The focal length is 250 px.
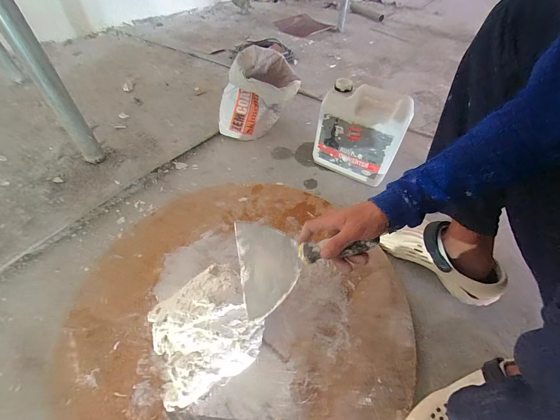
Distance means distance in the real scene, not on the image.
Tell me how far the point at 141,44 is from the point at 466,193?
5.208 ft

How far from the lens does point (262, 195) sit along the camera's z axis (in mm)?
638

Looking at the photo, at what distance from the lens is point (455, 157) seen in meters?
0.311

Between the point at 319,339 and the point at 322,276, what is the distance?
0.376ft

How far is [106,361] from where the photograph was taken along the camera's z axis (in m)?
0.401

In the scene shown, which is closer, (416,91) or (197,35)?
(416,91)

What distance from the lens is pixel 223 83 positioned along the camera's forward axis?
40.84 inches

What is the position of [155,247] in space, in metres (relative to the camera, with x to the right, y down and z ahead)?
(-0.261, 0.078, 0.533)

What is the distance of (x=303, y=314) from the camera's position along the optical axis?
455mm

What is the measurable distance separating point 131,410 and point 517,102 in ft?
2.082

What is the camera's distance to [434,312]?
48.4 centimetres

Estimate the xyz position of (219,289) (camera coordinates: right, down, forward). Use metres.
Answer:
(-0.096, 0.127, 0.404)

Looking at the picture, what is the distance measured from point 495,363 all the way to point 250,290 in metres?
0.368

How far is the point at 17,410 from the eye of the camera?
373mm

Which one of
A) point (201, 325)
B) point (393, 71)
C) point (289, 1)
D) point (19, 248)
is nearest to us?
point (201, 325)

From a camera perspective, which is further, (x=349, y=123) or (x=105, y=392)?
(x=349, y=123)

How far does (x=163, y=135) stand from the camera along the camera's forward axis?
79.5 cm

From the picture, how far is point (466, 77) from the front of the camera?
41.0cm

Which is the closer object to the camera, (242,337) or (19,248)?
(242,337)

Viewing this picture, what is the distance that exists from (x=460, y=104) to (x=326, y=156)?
1.085ft

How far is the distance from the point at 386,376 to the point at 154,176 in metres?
0.679

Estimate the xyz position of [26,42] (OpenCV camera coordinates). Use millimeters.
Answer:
(-494, -326, 495)

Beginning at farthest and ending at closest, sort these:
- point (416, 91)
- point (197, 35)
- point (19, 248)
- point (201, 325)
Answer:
point (197, 35)
point (416, 91)
point (19, 248)
point (201, 325)
